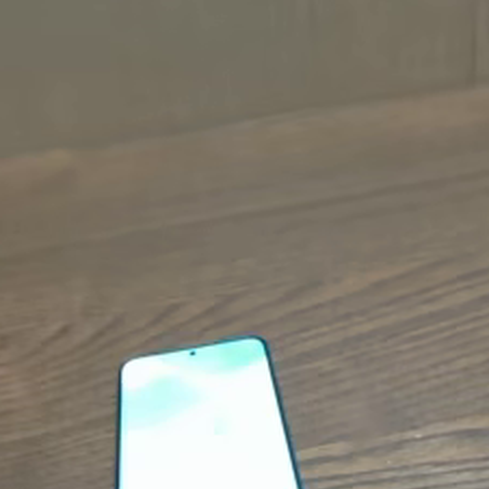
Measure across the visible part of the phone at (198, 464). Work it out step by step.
True span ≈ 7.5 cm
Endpoints: (120, 464), (295, 464)
Span in pixels = 295 − 120 = 175 px
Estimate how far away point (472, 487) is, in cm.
28.0
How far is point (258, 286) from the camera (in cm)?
41.2
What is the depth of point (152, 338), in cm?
38.0
